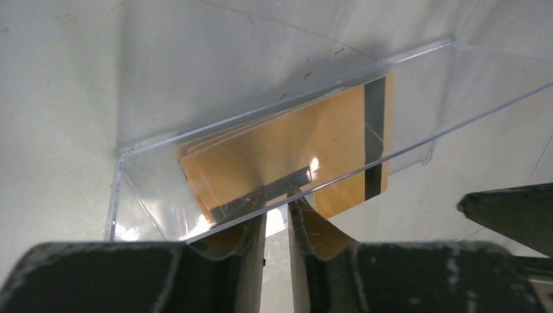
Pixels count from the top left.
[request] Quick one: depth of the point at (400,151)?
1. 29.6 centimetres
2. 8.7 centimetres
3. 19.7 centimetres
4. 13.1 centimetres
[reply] 3
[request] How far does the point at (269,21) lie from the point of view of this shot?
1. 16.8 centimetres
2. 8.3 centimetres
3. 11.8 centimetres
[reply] 3
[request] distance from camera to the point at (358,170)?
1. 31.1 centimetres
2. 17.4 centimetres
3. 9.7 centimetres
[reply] 2
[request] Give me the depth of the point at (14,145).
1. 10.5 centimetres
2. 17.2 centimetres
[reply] 1
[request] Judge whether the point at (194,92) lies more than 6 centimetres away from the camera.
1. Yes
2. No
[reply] 1
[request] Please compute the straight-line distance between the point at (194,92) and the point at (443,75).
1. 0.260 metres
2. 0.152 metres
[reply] 2
